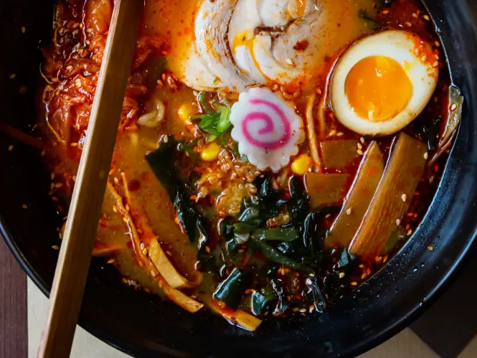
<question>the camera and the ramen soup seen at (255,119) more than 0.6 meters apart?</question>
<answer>nope</answer>
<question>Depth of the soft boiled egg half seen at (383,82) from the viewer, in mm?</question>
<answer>370 millimeters.</answer>
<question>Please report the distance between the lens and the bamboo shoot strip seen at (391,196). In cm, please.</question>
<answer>I'd say 36.2 centimeters.</answer>
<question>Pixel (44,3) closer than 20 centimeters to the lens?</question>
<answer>nope</answer>
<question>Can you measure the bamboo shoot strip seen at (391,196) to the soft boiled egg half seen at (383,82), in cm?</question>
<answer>5.1 centimeters</answer>
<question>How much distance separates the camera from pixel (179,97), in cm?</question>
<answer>It's 37.3 centimeters away.</answer>
